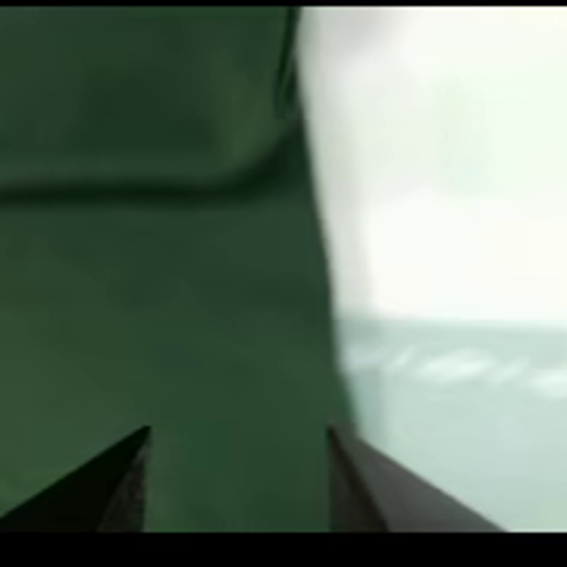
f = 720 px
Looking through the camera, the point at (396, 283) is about 9.9 inches away.
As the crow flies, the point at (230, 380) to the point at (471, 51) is 6.3 inches.
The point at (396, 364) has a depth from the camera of 10.5 inches.
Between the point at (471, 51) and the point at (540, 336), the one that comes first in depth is the point at (471, 51).
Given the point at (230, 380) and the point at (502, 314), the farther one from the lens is the point at (230, 380).
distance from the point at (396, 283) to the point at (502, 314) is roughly 1.4 inches
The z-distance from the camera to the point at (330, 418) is 11.5 inches.
